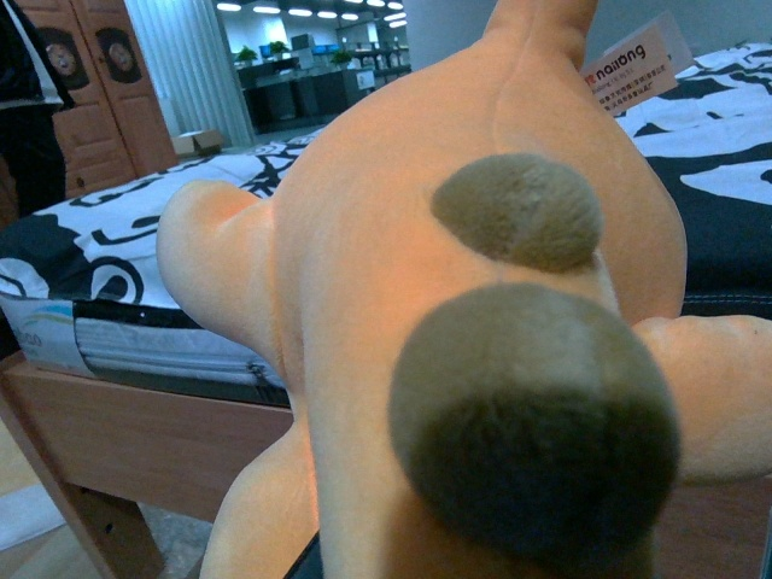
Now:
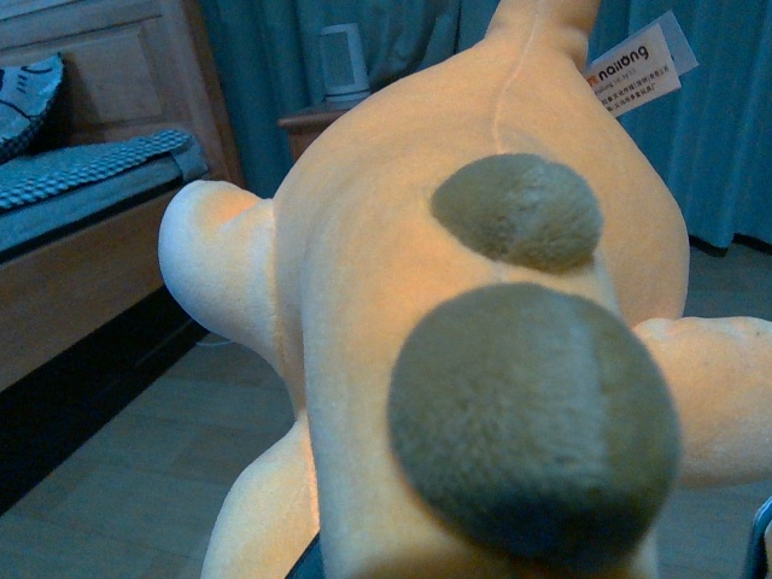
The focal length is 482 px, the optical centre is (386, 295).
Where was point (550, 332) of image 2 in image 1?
moved
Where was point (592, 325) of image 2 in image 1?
on the gripper
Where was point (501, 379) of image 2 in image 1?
moved
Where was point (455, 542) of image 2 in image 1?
moved
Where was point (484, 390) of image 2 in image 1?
moved
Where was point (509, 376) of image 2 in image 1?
moved
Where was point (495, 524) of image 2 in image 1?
on the gripper
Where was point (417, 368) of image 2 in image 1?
moved
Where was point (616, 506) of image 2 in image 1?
on the gripper
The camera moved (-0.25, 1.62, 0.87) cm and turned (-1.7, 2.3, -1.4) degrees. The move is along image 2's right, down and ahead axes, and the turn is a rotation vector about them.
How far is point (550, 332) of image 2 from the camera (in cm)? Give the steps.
Same point in image 1: it moved, so can't triangulate
Estimated depth: about 8.7 cm
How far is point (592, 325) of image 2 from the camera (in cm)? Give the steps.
Same point in image 1: it moves with the camera, so can't triangulate
Estimated depth: about 9.0 cm
